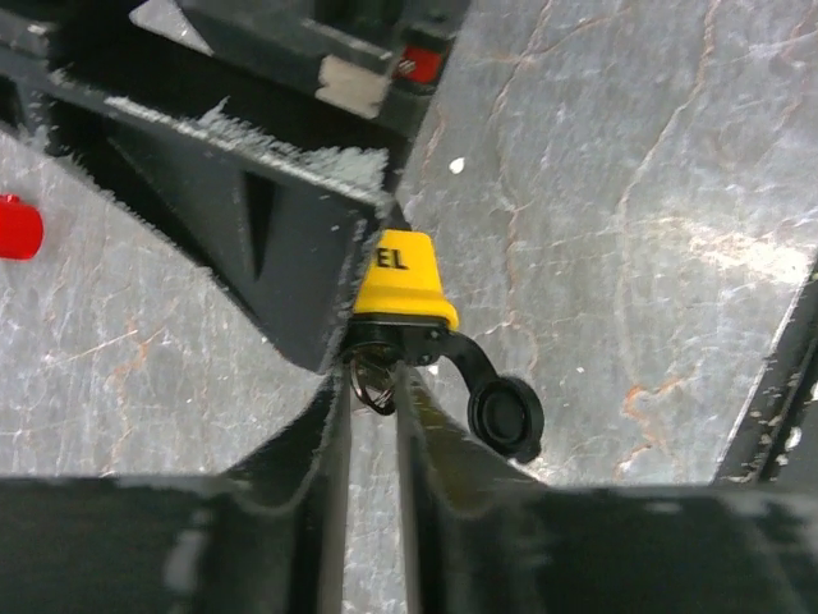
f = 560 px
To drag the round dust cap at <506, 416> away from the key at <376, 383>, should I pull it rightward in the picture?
Yes
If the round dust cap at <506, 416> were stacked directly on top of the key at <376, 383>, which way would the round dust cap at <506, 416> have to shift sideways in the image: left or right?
Left
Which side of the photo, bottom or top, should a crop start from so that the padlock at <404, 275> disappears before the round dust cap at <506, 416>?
Top
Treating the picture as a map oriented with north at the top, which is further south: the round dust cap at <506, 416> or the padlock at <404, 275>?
The round dust cap
